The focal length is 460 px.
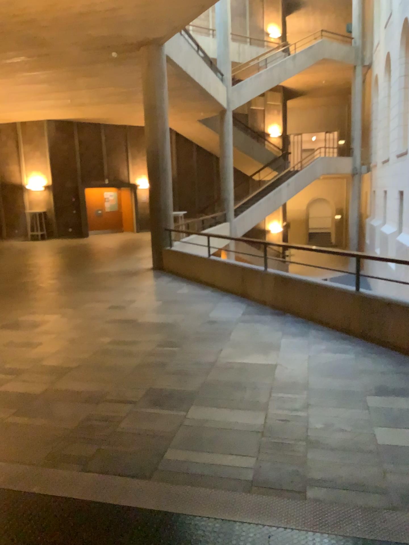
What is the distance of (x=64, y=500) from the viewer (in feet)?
8.17

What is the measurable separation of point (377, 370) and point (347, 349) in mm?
564

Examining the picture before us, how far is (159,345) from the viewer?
16.3ft

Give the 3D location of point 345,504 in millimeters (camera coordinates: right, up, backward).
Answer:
(746, -1255, -2408)

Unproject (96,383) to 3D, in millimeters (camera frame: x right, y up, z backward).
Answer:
(-956, -1036, -4055)

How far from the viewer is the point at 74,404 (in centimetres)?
366

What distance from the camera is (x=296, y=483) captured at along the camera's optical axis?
103 inches

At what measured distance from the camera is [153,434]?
3176mm

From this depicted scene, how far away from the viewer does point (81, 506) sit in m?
2.44

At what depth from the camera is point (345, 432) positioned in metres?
3.13

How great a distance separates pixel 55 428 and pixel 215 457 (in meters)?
1.22

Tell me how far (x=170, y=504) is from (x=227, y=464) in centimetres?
51

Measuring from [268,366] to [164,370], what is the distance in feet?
3.25

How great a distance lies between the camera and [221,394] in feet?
12.4

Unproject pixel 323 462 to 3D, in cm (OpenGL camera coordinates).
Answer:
(74, -120, -280)

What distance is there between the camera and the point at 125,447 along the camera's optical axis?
9.91ft
